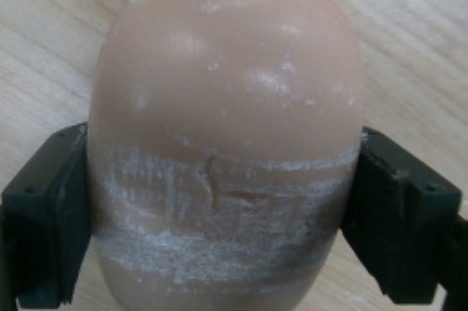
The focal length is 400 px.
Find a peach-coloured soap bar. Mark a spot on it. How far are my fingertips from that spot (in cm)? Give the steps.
Where the fingertips would meet: pixel (221, 161), depth ≈ 11.2 cm
Peach-coloured soap bar: pixel (226, 122), depth ≈ 6.7 cm
Ahead = object depth - fingertip depth = 6.7 - 11.2 = -4.5 cm
Right of the fingertips ≈ -0.3 cm
Down from the fingertips ≈ -0.9 cm
Straight-line distance = sqrt(ahead^2 + right^2 + down^2) = sqrt((-4.5)^2 + (-0.3)^2 + (-0.9)^2) = 4.6 cm
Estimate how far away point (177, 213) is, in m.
0.07
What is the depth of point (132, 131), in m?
0.07
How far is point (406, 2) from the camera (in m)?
0.10
